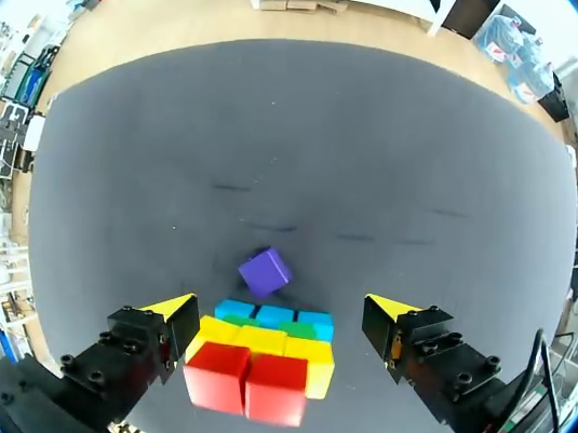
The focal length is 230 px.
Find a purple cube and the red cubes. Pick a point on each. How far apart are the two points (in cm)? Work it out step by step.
Purple cube: pixel (266, 272), depth ≈ 17.2 cm
Red cubes: pixel (251, 383), depth ≈ 8.5 cm
Difference in the image plane ≈ 3.6 cm
Depth difference = 17.2 - 8.5 = 8.7 cm
Straight-line distance = √(difference in the image plane² + depth difference²) = √(3.6² + 8.7²) = 9.4 cm
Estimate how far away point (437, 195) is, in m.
0.187
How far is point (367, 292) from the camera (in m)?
0.192
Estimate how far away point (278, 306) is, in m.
0.200
